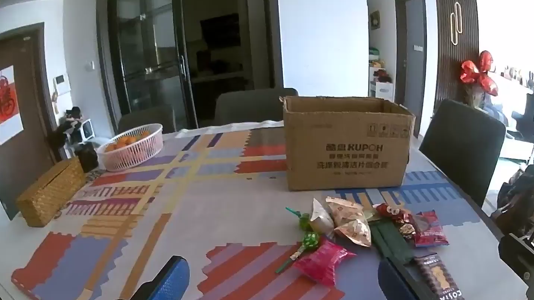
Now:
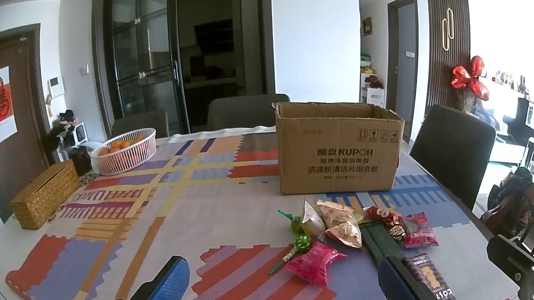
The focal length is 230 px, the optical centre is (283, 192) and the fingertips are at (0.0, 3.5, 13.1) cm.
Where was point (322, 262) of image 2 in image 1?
[330, 262]
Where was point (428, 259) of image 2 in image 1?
[438, 259]
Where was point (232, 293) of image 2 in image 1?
[238, 292]
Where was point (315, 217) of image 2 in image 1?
[324, 215]
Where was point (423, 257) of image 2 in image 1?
[433, 257]
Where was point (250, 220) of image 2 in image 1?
[257, 216]
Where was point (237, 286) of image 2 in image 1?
[244, 285]
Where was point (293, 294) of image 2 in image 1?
[300, 294]
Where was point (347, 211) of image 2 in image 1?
[357, 208]
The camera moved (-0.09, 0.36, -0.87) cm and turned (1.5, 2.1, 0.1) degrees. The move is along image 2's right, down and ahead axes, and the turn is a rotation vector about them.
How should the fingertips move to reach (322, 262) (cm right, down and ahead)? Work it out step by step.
Match in image 1: (330, 262)
Lens distortion: small
Without the rotation = (330, 262) rotated by (-1.5, -2.1, -0.1) degrees = (322, 268)
Shift in y = 268 - 262 = 6 px, too small to triangulate
Depth by eye ≈ 26.4 cm
Right of the camera ≈ 4.6 cm
Down from the camera ≈ 8.4 cm
Offset = (right, down, depth) - fingertips = (4.6, 8.4, 26.4) - (0.0, 3.5, 13.1) = (4.6, 4.9, 13.3) cm
Between the fingers? no
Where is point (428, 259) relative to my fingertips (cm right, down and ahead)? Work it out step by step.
Match in image 1: (438, 259)
Lens distortion: too large to triangulate
Depth by eye ≈ 26.6 cm
Right of the camera ≈ 20.4 cm
Down from the camera ≈ 9.4 cm
Offset = (right, down, depth) - fingertips = (20.4, 9.4, 26.6) - (0.0, 3.5, 13.1) = (20.4, 5.9, 13.5) cm
Between the fingers? no
